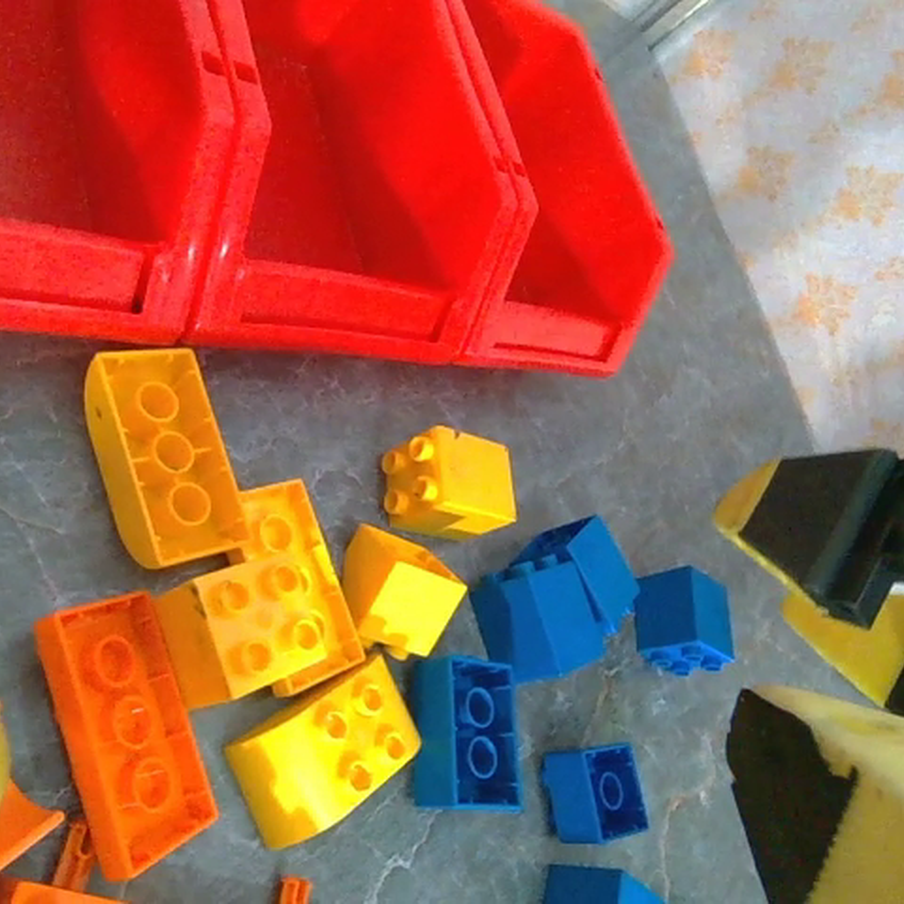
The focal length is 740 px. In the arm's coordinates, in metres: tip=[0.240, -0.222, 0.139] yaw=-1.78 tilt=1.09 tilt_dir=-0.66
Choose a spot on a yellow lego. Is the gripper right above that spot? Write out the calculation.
Yellow lego: at (317, 758)
Where the gripper would land: (38, 779)
Offset right in the picture ≈ 0.070 m
Offset up in the picture ≈ 0.008 m
Picture right, in the arm's axes = (cos(yaw), sin(yaw)) = (cos(-1.78), sin(-1.78)) = (-0.208, -0.978)
Picture up, in the arm's axes = (-sin(yaw), cos(yaw)) = (0.978, -0.208)
Move = offset right × picture right + offset up × picture up = 0.070 × (-0.208, -0.978) + 0.008 × (0.978, -0.208) = (-0.007, -0.070) m
Goal = tip + move = (0.240, -0.222) + (-0.007, -0.070) = (0.233, -0.292) m
Distance to move = √((-0.007)² + (-0.070)²) = 0.070 m
Lined up (within 0.02 m)? 0.070 ≥ 0.02, so no
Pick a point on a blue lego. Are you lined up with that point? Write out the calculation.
Blue lego: at (464, 695)
Where the gripper would land: (38, 779)
Offset right in the picture ≈ 0.128 m
Offset up in the picture ≈ 0.030 m
Picture right, in the arm's axes = (cos(yaw), sin(yaw)) = (cos(-1.78), sin(-1.78)) = (-0.208, -0.978)
Picture up, in the arm's axes = (-sin(yaw), cos(yaw)) = (0.978, -0.208)
Move = offset right × picture right + offset up × picture up = 0.128 × (-0.208, -0.978) + 0.030 × (0.978, -0.208) = (0.003, -0.131) m
Goal = tip + move = (0.240, -0.222) + (0.003, -0.131) = (0.243, -0.353) m
Distance to move = √(0.003² + (-0.131)²) = 0.131 m
Lined up (within 0.02 m)? 0.131 ≥ 0.02, so no
